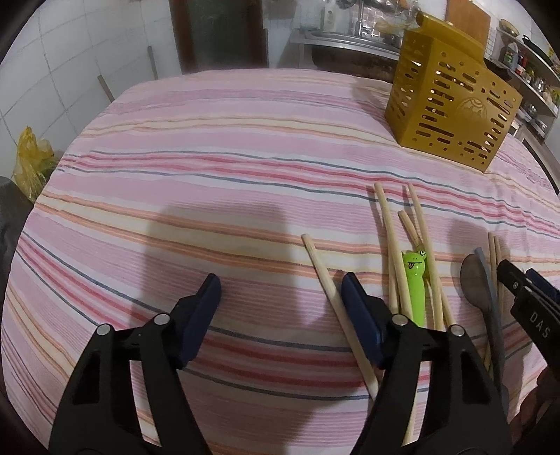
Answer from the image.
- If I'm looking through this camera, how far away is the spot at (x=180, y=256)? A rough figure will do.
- approx. 12 cm
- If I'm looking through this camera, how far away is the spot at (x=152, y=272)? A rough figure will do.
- approx. 12 cm
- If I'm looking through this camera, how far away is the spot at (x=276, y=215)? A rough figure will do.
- approx. 14 cm
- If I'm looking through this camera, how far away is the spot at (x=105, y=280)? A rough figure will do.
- approx. 11 cm
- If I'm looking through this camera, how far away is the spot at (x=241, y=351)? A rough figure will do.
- approx. 10 cm
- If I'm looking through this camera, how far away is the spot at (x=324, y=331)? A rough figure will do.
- approx. 10 cm
